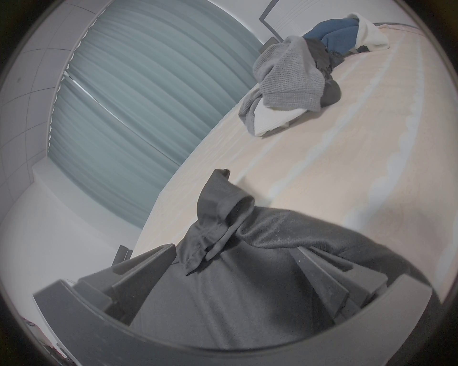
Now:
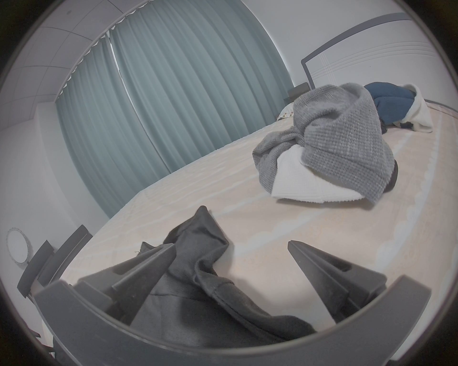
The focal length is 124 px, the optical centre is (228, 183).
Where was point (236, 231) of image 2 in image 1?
[240, 165]
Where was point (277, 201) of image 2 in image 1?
[262, 138]
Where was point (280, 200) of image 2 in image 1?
[263, 136]
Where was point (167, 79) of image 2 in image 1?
[142, 86]
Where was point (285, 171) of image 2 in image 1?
[258, 116]
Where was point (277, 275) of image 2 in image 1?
[266, 170]
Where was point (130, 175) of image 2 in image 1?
[146, 183]
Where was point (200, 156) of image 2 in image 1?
[200, 140]
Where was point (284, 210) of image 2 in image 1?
[266, 140]
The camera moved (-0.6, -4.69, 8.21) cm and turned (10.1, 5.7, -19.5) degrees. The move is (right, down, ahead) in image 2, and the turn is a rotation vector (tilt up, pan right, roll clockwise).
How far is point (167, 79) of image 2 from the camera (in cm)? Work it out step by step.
Same point in image 1: (142, 86)
Lens distortion: too large to triangulate
Depth by eye ≈ 97.8 cm
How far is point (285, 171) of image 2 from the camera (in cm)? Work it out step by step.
Same point in image 1: (258, 116)
Lens distortion: too large to triangulate
Depth by eye ≈ 14.2 cm
